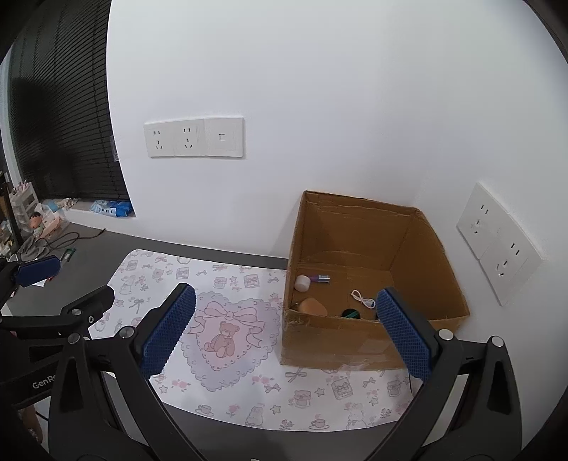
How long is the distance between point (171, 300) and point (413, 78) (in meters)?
0.478

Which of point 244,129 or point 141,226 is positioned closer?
point 244,129

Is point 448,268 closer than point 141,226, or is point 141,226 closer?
point 448,268

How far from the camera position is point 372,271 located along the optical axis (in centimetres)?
55.1

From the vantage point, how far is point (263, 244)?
58.5 cm

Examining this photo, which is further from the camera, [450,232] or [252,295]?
[252,295]

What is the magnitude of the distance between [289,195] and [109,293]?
1.355 ft

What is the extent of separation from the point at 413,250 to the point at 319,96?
0.384 m

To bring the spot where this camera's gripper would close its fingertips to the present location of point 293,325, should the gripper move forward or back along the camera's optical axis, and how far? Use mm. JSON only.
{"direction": "forward", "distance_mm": 119}

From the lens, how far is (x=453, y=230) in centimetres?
30.2

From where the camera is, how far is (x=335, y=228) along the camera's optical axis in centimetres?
51.0

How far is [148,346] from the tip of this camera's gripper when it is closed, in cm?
8.7

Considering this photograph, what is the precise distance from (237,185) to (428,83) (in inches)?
18.55

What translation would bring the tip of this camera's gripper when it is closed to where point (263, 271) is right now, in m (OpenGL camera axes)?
(-0.059, -0.086, -0.434)

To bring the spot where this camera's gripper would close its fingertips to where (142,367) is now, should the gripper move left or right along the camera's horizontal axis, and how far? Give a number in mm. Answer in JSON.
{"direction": "left", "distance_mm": 51}

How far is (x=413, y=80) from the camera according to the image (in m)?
0.296

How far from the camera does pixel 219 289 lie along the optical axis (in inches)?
19.86

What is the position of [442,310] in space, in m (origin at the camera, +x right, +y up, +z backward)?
(0.270, -0.150, -0.284)

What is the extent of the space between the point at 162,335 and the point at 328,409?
390 mm

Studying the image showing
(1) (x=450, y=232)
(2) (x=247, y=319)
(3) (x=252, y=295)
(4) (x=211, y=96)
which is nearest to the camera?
(1) (x=450, y=232)

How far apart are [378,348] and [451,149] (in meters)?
0.370

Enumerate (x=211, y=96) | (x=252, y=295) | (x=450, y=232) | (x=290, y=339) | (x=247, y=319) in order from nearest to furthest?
(x=290, y=339)
(x=450, y=232)
(x=211, y=96)
(x=247, y=319)
(x=252, y=295)

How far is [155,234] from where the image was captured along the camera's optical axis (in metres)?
0.614

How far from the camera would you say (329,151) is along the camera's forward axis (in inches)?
16.33

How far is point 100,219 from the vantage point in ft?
2.005

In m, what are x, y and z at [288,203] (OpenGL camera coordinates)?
(0.007, 0.047, -0.499)

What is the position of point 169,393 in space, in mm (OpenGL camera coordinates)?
(-224, -328, -283)
